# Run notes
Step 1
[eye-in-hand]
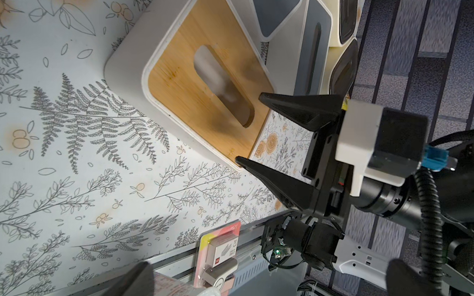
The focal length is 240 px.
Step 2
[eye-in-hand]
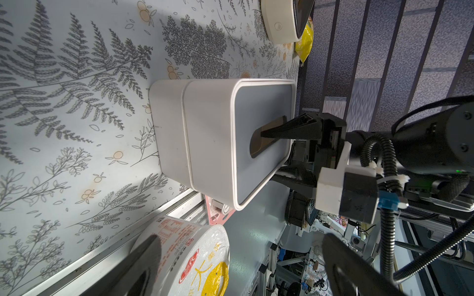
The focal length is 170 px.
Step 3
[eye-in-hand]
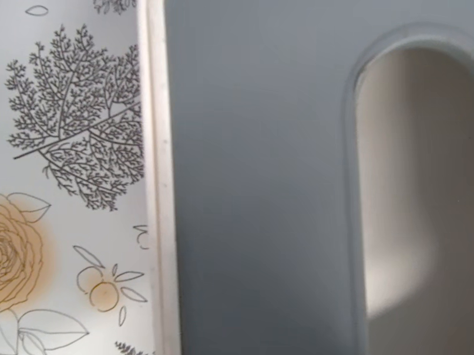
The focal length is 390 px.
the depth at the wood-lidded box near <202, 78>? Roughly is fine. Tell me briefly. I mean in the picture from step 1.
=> Depth: 0.24 m.
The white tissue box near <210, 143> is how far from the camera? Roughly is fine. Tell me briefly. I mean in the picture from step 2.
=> I'd estimate 0.15 m.
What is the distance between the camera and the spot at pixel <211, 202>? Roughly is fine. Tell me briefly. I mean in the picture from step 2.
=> 0.31 m or so.
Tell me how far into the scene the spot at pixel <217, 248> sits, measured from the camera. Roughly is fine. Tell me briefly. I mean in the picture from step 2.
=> I'd estimate 0.19 m.
